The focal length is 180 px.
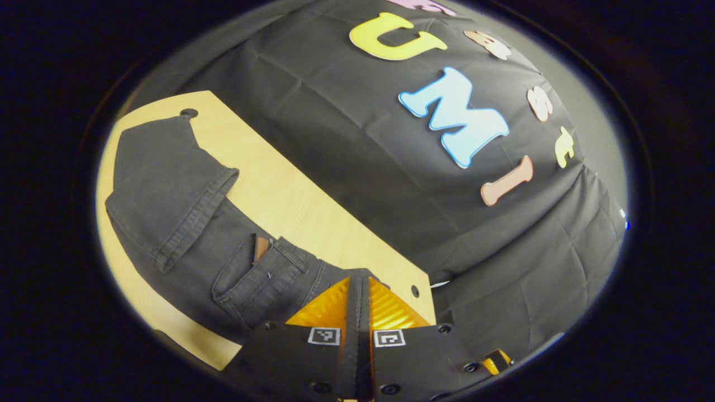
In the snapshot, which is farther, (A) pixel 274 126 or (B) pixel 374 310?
(A) pixel 274 126

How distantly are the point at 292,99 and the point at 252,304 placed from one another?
0.715m

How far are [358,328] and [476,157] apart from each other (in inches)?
27.57

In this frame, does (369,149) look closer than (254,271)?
No

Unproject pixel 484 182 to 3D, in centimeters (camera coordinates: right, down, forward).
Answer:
(51.2, -10.1, 58.4)

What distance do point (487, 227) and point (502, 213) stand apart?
0.368 ft

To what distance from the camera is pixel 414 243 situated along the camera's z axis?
802mm

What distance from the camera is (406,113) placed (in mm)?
517

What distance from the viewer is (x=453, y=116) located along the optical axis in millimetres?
483

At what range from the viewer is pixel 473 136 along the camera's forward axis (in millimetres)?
498

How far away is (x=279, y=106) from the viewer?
0.552 meters

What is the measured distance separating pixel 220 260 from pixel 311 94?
0.640m

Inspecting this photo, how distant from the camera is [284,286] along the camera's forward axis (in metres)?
0.259

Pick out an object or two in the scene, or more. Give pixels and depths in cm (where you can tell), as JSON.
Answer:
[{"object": "jeans", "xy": [184, 223]}, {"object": "pocket", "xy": [257, 262], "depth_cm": 25.3}]

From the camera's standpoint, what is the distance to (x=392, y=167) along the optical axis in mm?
620

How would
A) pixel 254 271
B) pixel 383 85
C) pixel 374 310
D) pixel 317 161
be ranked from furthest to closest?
pixel 317 161 > pixel 383 85 > pixel 254 271 > pixel 374 310

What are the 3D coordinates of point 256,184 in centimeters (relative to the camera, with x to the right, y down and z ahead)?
(-22.5, -5.0, 35.3)

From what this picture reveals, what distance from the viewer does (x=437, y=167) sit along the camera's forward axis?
59.8cm
